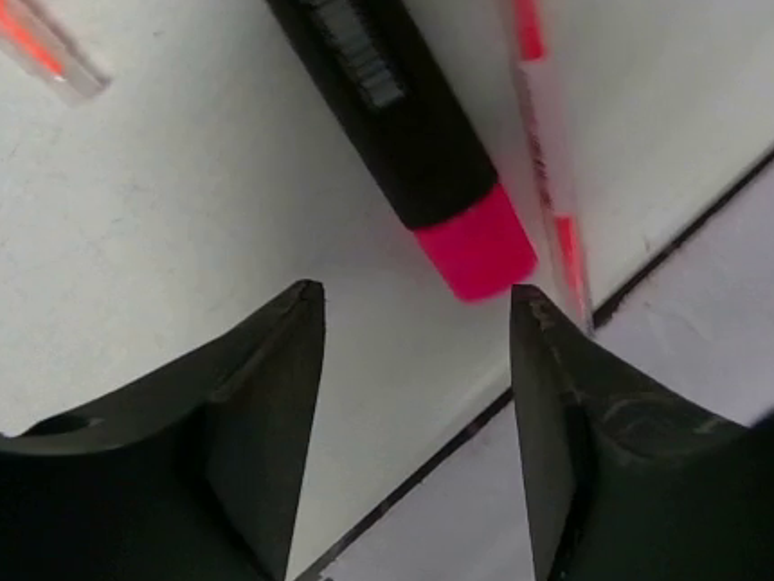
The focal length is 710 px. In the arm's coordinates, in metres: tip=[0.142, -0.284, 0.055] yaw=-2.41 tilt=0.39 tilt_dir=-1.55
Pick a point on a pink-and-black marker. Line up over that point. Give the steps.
Pink-and-black marker: pixel (386, 103)
Spot straight below the gripper: (382, 207)
Gap right in the image ≈ 0.000 m
Gap up in the image ≈ 0.032 m
Image right, in the arm's axes = (cos(yaw), sin(yaw)) = (cos(-2.41), sin(-2.41)) = (-0.744, -0.668)
Image up, in the arm's axes = (-sin(yaw), cos(yaw)) = (0.668, -0.744)
Move = gap right · image right + gap up · image up = 0.000 · (-0.744, -0.668) + 0.032 · (0.668, -0.744) = (0.021, -0.024) m
Goal = tip + move = (0.142, -0.284) + (0.021, -0.024) = (0.163, -0.308) m
Length of the move = √(0.021² + (-0.024)²) = 0.032 m
Already lined up (within 0.02 m)? 0.032 ≥ 0.02, so no
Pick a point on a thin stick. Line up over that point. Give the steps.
Thin stick: pixel (539, 141)
Spot straight below the gripper: (382, 207)
Gap right in the image ≈ 0.040 m
Gap up in the image ≈ 0.014 m
Image right, in the arm's axes = (cos(yaw), sin(yaw)) = (cos(-2.41), sin(-2.41)) = (-0.744, -0.668)
Image up, in the arm's axes = (-sin(yaw), cos(yaw)) = (0.668, -0.744)
Move = gap right · image right + gap up · image up = 0.040 · (-0.744, -0.668) + 0.014 · (0.668, -0.744) = (-0.020, -0.037) m
Goal = tip + move = (0.142, -0.284) + (-0.020, -0.037) = (0.122, -0.321) m
Length of the move = √((-0.020)² + (-0.037)²) = 0.042 m
Already lined up (within 0.02 m)? 0.042 ≥ 0.02, so no
